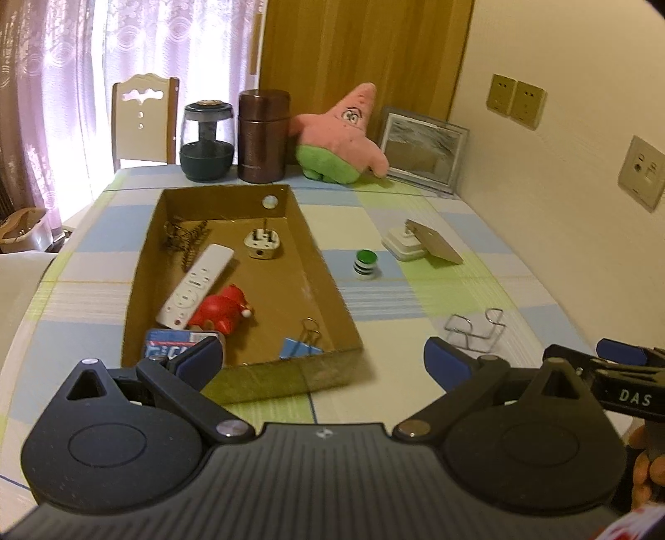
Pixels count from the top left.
Q1. Which would survive longer if the image were gradually cropped from the left: the red toy or the green-topped striped cap at (366, 266)?
A1. the green-topped striped cap

Q2. Were the wrist camera rolled upside down about its lens axis, would the green-topped striped cap at (366, 266) show up to the left or right of the white plug?
A2. left

Q3. If the photo is revealed on screen with an upward wipe, which of the white plug or the pink star plush shows up first?
A3. the white plug

Q4. Would moving the white remote rightward in the camera view bring it horizontally closer to the tan card at (437, 244)?
A4. yes

Q5. Which object has less sideways clearance from the picture's left border, the white plug or the tan card at (437, 244)?
A5. the white plug

Q6. If the robot turned its wrist camera as little as possible so that the red toy just slipped out of view, would it turn right or left?
A6. right

